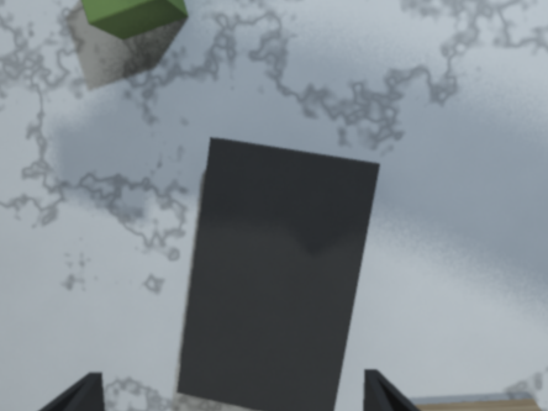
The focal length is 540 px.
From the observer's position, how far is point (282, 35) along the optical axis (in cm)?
28.8

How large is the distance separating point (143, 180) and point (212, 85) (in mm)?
67

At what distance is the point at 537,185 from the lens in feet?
0.900

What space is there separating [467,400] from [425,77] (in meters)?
0.176

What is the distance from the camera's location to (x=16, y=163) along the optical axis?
1.047 feet

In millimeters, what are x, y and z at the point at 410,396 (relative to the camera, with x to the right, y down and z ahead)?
(77, 107, 295)

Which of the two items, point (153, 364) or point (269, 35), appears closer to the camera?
point (269, 35)

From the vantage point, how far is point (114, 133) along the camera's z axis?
30.8 centimetres

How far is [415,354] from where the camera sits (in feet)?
0.960

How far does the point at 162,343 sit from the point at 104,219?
0.081 meters

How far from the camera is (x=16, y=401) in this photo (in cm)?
33.6

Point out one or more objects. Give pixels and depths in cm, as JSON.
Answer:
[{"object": "box", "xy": [275, 278], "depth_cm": 27.2}]

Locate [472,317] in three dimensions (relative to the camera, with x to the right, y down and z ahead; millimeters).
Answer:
(107, 61, 286)

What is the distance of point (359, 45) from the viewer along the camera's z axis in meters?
0.282

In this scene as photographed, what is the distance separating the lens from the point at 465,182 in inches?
11.02

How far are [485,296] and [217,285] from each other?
143 mm
